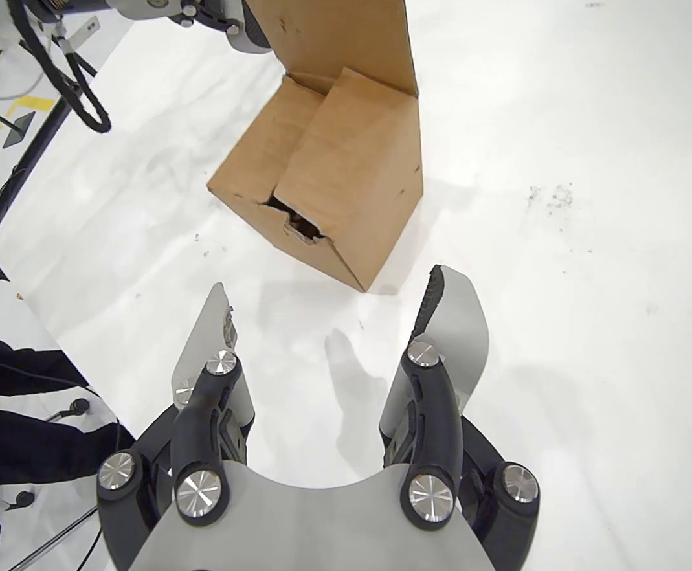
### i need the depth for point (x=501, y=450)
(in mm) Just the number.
159

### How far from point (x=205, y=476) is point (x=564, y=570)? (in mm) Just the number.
182

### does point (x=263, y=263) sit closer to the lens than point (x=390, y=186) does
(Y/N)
N

